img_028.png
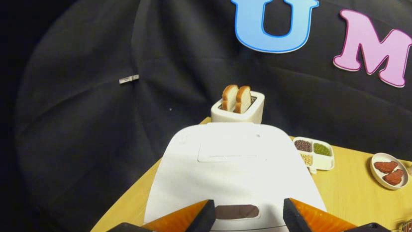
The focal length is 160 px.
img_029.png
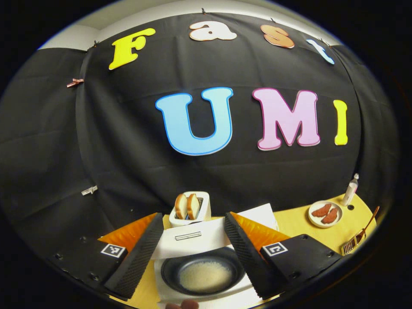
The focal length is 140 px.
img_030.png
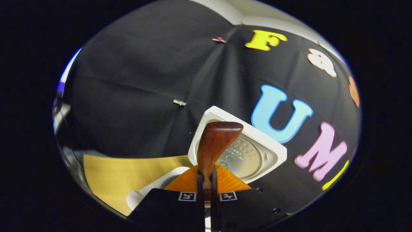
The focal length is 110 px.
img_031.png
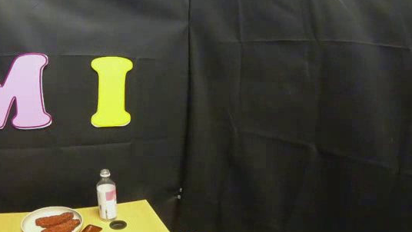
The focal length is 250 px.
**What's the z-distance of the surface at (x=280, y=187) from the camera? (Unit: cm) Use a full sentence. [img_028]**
From the look of it, the surface at (x=280, y=187) is 17.9 cm from the camera.

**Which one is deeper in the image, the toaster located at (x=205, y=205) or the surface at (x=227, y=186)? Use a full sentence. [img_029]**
Between the surface at (x=227, y=186) and the toaster located at (x=205, y=205), the one lying at greater depth is the surface at (x=227, y=186).

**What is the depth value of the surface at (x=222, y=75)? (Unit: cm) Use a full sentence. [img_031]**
The picture puts the surface at (x=222, y=75) at a depth of 102.0 cm.

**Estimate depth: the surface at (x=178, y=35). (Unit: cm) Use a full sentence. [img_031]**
The depth of the surface at (x=178, y=35) is 109.6 cm.

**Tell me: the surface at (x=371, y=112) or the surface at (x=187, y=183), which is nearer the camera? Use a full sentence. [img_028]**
Checking the surface at (x=371, y=112) against the surface at (x=187, y=183), the one with less depth is the surface at (x=187, y=183).

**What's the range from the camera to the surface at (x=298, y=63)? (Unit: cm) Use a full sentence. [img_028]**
The surface at (x=298, y=63) appears at a camera distance of 47.9 cm.

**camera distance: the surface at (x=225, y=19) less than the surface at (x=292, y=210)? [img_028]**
No.

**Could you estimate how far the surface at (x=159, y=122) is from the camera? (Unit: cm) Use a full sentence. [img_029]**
In camera coordinates, the surface at (x=159, y=122) has a depth of 55.4 cm.

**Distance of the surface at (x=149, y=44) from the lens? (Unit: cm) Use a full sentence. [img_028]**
The camera is separated from the surface at (x=149, y=44) by 69.9 cm.

